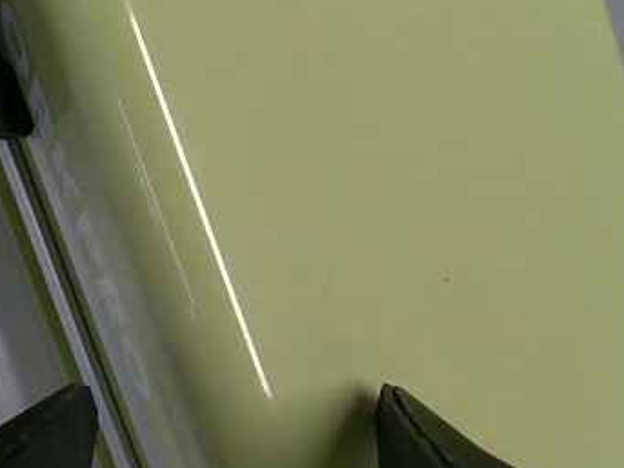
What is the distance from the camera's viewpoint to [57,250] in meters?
0.247

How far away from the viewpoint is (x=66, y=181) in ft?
0.568

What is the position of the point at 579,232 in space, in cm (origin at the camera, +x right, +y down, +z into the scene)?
(6.6, 0.0, 18.2)

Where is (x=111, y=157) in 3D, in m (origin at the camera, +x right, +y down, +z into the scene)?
(-0.040, -0.015, 0.142)

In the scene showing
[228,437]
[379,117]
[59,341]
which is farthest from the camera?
[59,341]

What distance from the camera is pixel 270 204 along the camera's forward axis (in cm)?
14.7

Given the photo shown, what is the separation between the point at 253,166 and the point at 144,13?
3.6 cm

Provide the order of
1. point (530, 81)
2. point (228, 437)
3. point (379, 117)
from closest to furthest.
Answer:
point (228, 437)
point (379, 117)
point (530, 81)

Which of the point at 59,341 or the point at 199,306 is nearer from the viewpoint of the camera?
the point at 199,306

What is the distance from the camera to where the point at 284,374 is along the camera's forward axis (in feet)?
0.467

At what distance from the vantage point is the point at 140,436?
0.644 feet

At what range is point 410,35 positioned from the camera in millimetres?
168

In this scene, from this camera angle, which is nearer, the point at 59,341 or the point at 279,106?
the point at 279,106

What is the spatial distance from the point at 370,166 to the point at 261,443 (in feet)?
0.208

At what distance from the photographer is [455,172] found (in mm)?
168

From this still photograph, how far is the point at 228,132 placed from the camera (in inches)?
5.74

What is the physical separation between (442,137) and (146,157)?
6.8 cm

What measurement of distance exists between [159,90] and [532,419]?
0.366 ft

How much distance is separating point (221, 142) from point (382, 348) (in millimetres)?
55

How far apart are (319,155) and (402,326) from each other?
1.61 inches

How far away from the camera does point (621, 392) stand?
0.181 m

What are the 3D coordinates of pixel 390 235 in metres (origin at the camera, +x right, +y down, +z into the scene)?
(0.017, 0.001, 0.158)

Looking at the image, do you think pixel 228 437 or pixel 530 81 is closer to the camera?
pixel 228 437
